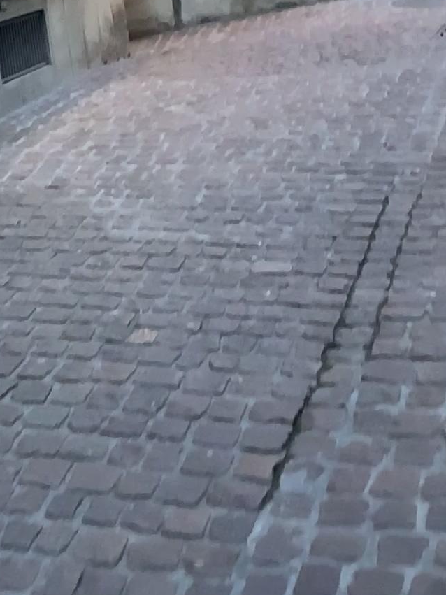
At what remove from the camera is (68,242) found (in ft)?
12.1

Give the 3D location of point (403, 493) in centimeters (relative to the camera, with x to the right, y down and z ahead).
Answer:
(35, 37, 224)

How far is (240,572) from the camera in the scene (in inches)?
81.6

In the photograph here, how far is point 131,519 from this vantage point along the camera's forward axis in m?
2.23

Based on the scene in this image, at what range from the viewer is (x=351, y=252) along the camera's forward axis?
11.4 ft

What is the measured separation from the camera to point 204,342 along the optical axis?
9.63ft

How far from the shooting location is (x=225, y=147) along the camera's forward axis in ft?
15.2

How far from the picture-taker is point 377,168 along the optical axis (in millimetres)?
4239

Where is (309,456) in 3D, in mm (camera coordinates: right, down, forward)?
(179, 329, 2400)

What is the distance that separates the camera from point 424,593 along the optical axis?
1.96 metres

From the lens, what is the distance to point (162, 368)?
2.81 metres
